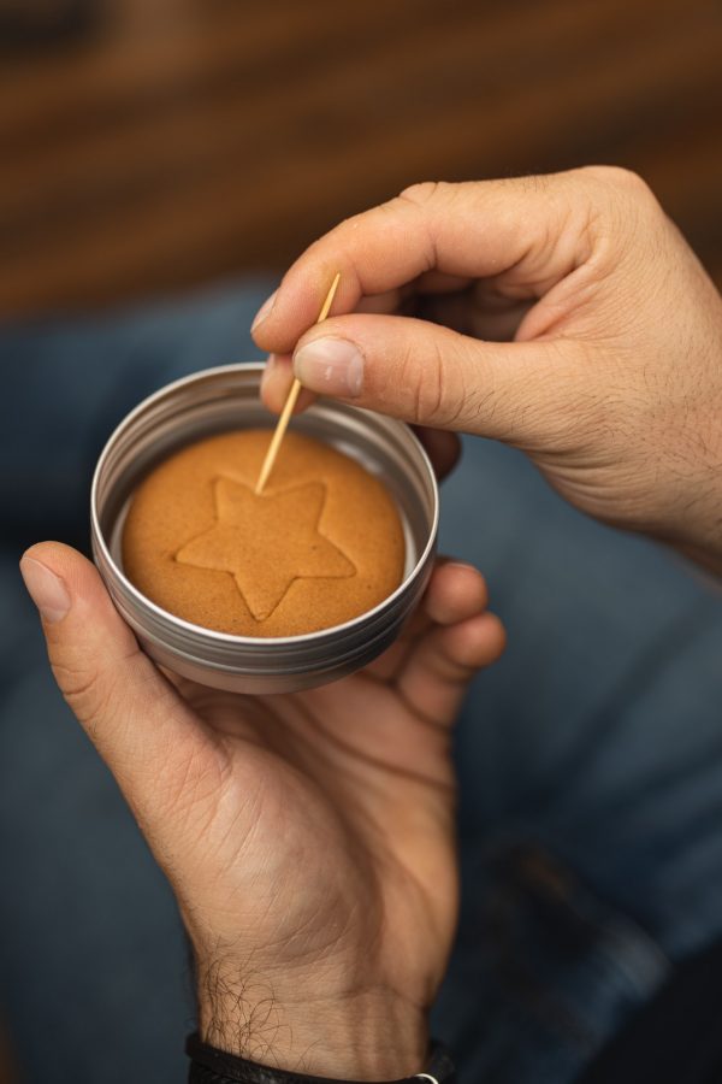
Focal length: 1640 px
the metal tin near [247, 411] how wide ~8.5 centimetres
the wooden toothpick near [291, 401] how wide ~0.2 centimetres
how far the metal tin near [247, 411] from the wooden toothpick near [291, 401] ~3.5 centimetres
